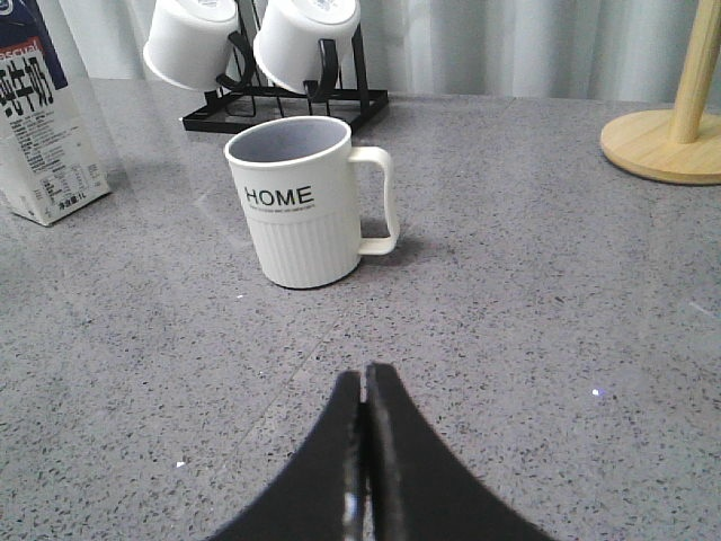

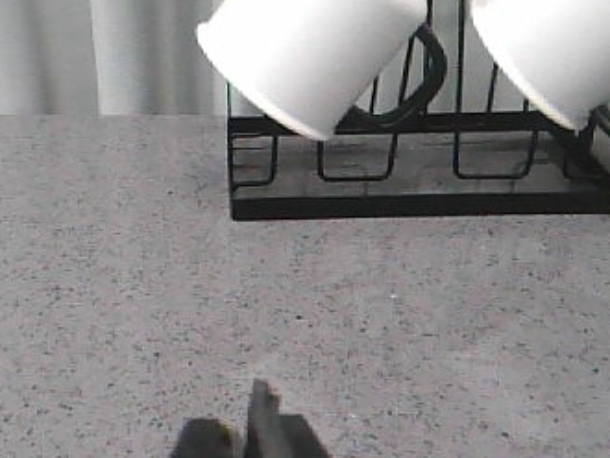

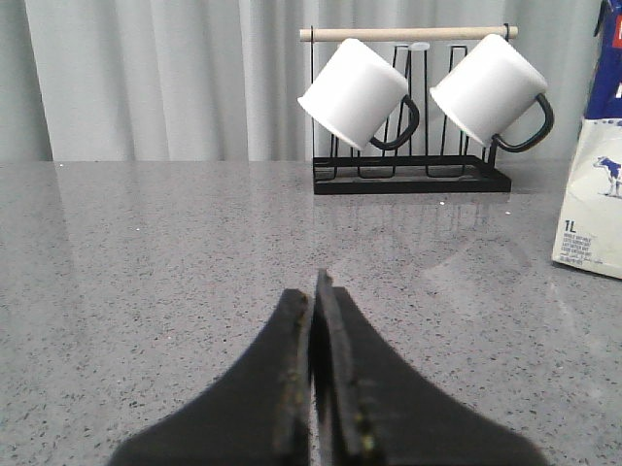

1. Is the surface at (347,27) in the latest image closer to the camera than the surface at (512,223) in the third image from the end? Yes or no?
no
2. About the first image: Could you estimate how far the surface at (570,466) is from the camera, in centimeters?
24.2
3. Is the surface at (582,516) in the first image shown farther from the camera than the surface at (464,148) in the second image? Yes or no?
no
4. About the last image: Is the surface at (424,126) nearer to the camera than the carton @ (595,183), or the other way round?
carton @ (595,183)
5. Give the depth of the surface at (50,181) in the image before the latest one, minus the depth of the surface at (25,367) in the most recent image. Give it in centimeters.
30.3
